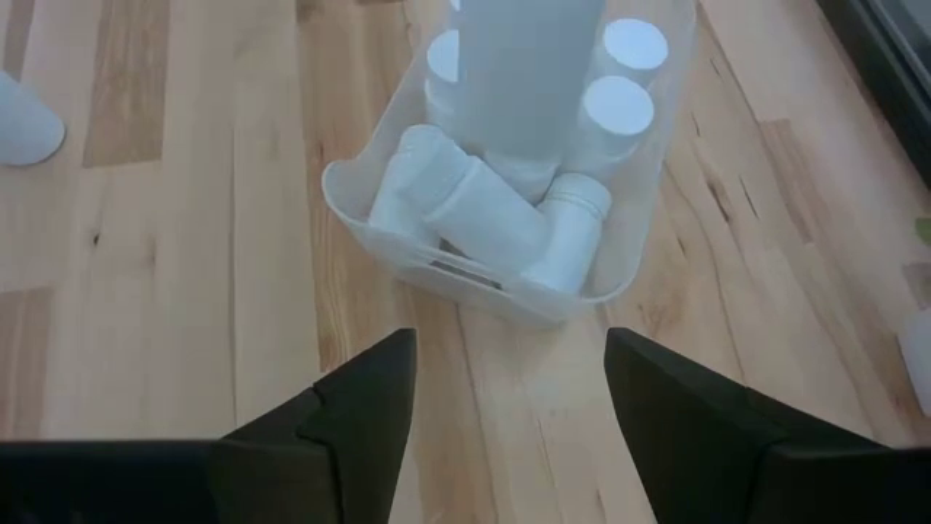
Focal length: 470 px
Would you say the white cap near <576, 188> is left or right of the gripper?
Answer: Confirmed: right.
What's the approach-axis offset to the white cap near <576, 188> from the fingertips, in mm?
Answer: Close to 152 millimeters.
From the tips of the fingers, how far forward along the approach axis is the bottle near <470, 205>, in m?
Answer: About 0.113 meters.
